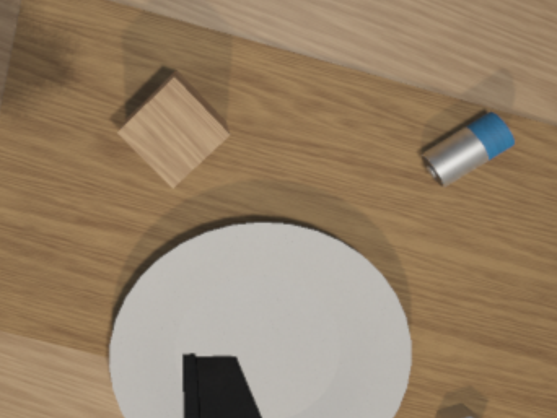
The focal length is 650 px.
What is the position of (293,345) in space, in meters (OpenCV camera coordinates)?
(0.010, 0.099, 0.478)

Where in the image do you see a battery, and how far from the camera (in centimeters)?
[468, 148], 42.7 centimeters

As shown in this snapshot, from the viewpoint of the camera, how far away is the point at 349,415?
0.490m

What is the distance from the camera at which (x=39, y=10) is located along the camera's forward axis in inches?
15.45

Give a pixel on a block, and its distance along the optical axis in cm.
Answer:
(175, 129), 37.8 cm

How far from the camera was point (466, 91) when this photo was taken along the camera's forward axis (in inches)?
17.52

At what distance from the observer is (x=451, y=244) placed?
47.3cm

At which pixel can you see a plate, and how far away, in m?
[282,334], 0.474 m

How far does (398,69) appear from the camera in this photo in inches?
17.12

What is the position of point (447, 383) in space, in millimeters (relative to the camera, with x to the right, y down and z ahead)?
(122, 129, 506)

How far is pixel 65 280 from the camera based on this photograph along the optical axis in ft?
1.467

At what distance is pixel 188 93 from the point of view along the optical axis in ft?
1.224

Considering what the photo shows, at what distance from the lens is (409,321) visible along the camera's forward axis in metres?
0.487
